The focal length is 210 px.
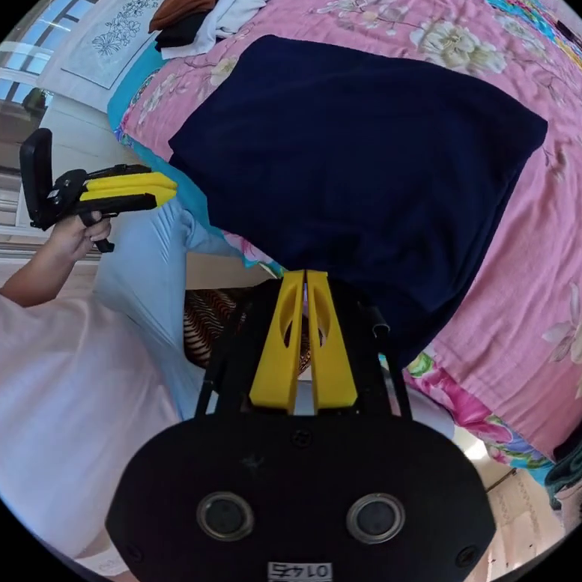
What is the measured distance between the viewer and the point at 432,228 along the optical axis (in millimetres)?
162

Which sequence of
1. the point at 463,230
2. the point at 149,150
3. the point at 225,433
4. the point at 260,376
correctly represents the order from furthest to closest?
the point at 149,150
the point at 463,230
the point at 260,376
the point at 225,433

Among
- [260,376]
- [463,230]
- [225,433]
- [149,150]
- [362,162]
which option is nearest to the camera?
[225,433]

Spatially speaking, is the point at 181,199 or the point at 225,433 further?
the point at 181,199

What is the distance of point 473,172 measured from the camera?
136 millimetres

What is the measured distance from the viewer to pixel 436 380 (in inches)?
7.52

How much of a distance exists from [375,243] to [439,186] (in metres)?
0.088

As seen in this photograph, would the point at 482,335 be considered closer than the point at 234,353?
No

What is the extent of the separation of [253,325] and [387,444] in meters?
0.064

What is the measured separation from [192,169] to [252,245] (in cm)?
15.9

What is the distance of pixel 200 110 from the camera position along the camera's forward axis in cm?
24.9

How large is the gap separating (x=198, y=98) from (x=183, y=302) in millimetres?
390

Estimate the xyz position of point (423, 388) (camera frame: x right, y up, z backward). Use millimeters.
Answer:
(155, -120, -205)

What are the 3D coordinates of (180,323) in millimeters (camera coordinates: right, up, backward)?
(-200, -62, -349)

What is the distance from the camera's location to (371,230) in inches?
7.33

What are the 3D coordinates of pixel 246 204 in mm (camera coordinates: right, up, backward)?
(-56, 106, -241)

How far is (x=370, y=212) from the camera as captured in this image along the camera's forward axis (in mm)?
184

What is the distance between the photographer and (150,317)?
296mm

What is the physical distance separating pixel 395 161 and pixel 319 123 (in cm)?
9.7

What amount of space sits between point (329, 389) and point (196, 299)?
45.4 centimetres

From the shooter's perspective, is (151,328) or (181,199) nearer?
(151,328)

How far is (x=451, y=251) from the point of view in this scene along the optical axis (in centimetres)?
15.6

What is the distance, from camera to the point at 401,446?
42mm
